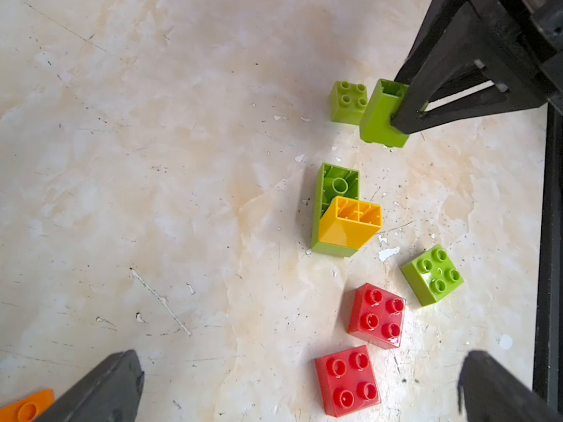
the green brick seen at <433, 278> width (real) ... 4 cm
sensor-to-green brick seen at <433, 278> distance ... 26 cm
